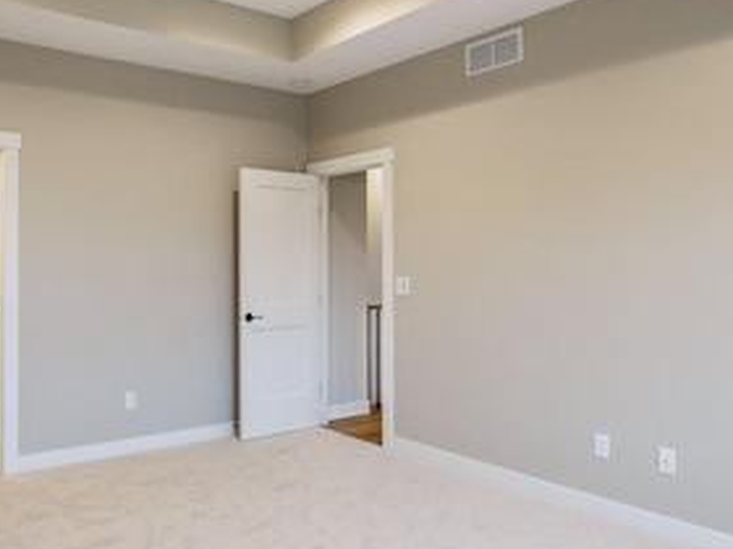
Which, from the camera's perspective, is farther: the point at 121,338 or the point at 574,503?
the point at 121,338

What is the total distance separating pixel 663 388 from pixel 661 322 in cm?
32

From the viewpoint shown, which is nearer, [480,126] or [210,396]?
[480,126]

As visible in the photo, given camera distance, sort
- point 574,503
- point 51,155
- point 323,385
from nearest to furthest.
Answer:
point 574,503
point 51,155
point 323,385

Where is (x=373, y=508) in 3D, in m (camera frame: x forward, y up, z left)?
(3.89, -1.25, -0.03)

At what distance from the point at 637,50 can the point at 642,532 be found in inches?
93.6

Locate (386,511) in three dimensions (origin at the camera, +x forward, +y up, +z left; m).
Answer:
(3.86, -1.26, -0.10)

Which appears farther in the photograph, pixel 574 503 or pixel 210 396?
pixel 210 396

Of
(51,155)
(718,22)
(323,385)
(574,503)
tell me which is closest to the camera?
(718,22)

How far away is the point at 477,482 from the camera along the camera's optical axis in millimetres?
4397

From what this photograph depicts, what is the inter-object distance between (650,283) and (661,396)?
547 mm

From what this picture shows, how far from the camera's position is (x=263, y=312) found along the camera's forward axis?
5.44m

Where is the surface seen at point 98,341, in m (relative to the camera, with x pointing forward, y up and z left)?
(4.82, -0.45, 1.80)

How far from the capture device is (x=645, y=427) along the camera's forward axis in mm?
3588

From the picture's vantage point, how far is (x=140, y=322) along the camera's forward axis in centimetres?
500

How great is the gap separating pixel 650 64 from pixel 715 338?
4.47 ft

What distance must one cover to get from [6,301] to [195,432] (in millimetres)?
1611

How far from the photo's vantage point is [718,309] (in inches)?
130

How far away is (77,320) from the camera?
4.73 m

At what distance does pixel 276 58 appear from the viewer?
192 inches

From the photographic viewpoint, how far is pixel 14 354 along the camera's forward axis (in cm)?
448

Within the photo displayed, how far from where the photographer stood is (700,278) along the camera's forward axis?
337cm

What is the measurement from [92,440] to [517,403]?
2.77 metres
